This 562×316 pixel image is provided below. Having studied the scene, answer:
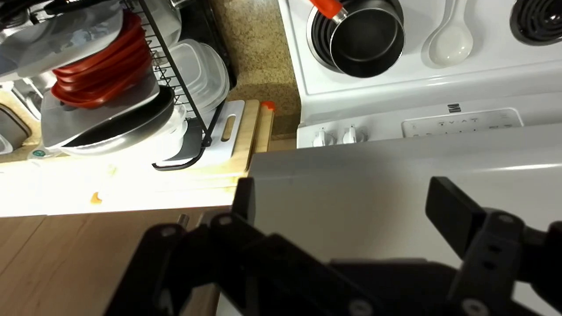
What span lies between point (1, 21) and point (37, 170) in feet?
2.313

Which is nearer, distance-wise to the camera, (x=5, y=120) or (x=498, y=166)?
(x=498, y=166)

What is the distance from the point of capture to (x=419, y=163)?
0.231 metres

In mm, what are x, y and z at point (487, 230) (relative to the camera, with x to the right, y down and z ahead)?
(67, 24, 106)

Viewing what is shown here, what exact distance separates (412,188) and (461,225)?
106mm

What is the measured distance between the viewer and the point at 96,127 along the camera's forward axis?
53.4 cm

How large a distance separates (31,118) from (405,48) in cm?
134.0

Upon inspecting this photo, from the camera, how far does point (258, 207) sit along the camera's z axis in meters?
0.265

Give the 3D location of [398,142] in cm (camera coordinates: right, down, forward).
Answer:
(8.8, -1.3, 24.6)

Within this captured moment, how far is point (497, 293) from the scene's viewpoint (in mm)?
73

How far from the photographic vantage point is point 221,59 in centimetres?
84.5

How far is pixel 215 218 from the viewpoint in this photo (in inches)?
4.55

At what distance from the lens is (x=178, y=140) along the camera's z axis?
0.684 m

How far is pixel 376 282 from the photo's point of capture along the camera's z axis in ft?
0.287

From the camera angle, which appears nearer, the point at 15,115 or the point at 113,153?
the point at 113,153

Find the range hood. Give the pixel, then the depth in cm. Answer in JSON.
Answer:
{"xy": [382, 189], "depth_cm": 24.0}

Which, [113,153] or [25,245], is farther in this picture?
[113,153]

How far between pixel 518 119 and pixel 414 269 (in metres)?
0.773
